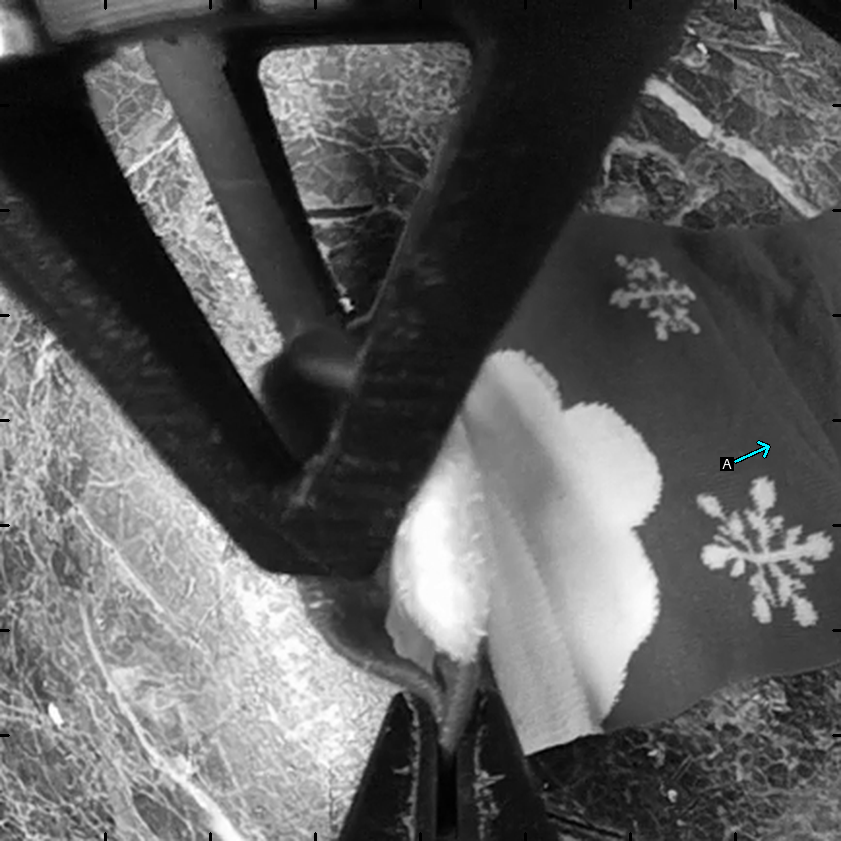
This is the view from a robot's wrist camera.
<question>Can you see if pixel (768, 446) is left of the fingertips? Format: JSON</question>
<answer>{"result": false}</answer>
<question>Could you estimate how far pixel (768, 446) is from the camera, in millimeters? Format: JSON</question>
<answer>{"result_mm": 101}</answer>
